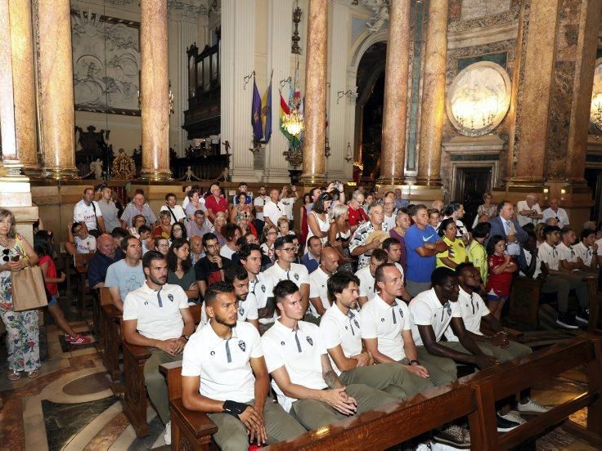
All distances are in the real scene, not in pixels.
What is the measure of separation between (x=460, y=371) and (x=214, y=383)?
9.13 feet

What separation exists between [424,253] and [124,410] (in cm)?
389

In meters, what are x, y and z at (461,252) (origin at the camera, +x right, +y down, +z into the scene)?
(2.22, 0.37, 5.97)

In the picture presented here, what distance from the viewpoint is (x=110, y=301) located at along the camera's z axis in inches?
196

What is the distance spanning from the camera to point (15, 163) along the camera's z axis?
19.1ft

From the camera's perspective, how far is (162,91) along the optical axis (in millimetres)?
10228

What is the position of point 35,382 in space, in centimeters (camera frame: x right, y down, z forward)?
(-285, 169, 464)

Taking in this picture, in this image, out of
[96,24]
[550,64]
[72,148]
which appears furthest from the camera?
[96,24]

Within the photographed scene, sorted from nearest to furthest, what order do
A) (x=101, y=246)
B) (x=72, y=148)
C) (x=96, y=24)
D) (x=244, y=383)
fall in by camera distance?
(x=244, y=383)
(x=101, y=246)
(x=72, y=148)
(x=96, y=24)

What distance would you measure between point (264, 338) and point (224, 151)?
13660 millimetres

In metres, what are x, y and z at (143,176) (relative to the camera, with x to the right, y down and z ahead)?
(-3.83, -1.19, 10.52)

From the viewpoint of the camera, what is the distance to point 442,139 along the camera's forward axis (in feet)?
45.5

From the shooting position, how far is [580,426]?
4005 millimetres

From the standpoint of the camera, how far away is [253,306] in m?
4.34

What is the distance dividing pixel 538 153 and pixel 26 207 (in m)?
11.3

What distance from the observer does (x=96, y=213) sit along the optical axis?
25.8ft

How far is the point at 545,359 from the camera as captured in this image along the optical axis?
11.1ft

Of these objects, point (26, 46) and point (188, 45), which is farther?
point (188, 45)

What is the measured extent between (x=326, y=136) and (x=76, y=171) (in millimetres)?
10185

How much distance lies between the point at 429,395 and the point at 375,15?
1816 cm

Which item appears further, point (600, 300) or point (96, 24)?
point (96, 24)

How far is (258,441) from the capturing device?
277 cm

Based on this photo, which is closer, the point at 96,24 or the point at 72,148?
the point at 72,148
